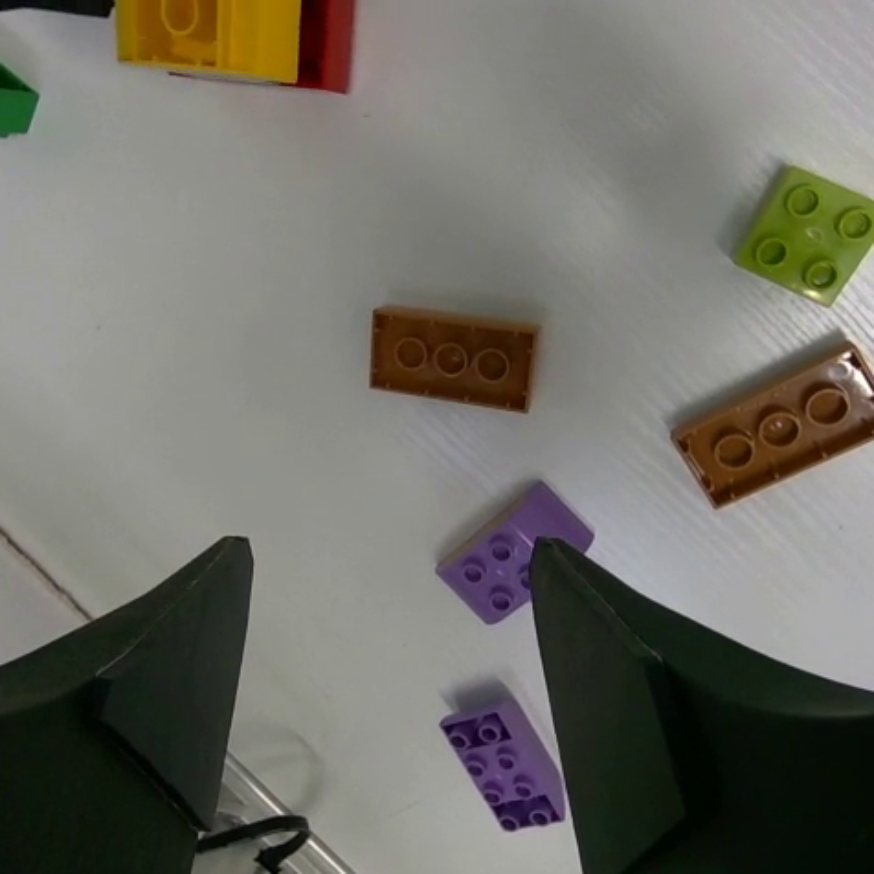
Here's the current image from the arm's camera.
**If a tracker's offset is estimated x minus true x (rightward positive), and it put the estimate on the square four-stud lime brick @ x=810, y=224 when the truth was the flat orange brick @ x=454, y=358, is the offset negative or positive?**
positive

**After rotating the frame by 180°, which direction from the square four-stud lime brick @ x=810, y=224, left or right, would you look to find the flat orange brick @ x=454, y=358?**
right

